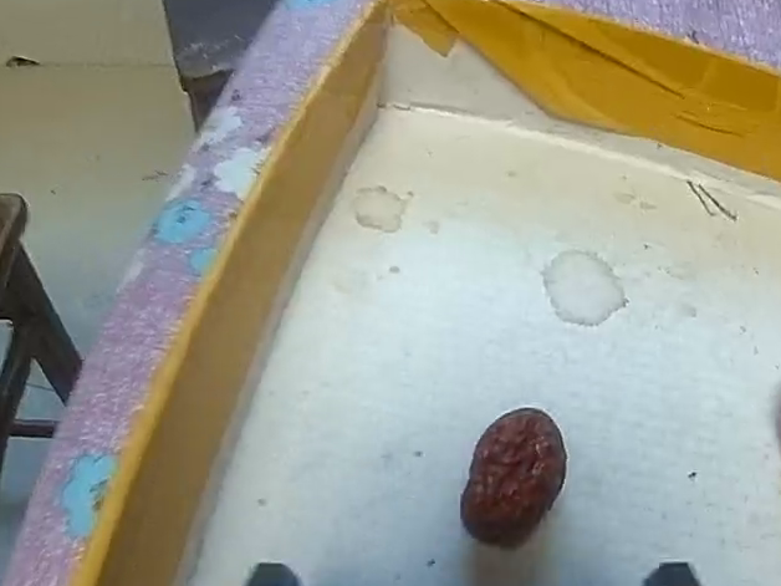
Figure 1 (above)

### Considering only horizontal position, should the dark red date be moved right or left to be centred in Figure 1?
left

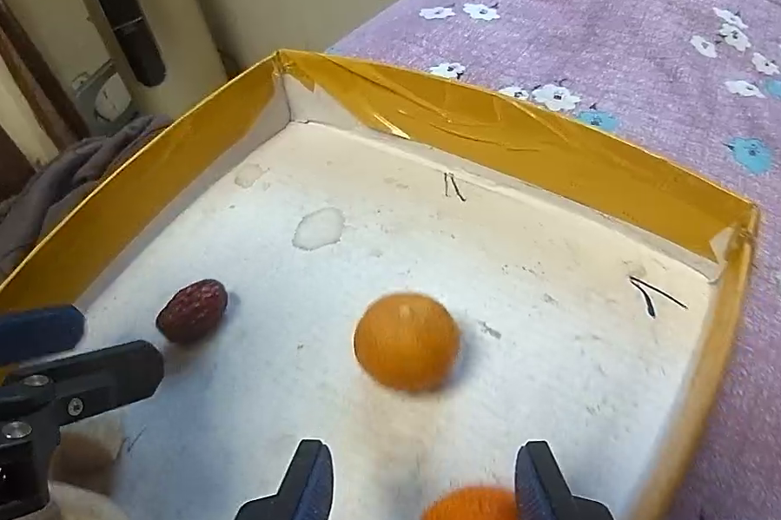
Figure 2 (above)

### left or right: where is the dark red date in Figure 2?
left

